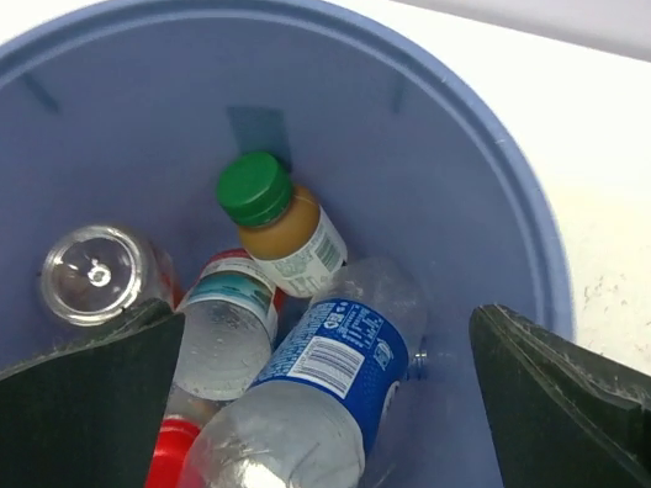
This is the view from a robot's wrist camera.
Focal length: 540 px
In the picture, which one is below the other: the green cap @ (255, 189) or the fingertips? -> The fingertips
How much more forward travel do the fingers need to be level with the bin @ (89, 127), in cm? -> Roughly 11.0 cm
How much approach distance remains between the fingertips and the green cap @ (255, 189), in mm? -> Roughly 124 mm
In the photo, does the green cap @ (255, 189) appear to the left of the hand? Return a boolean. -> True
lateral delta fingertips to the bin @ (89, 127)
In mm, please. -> Left by 105 mm
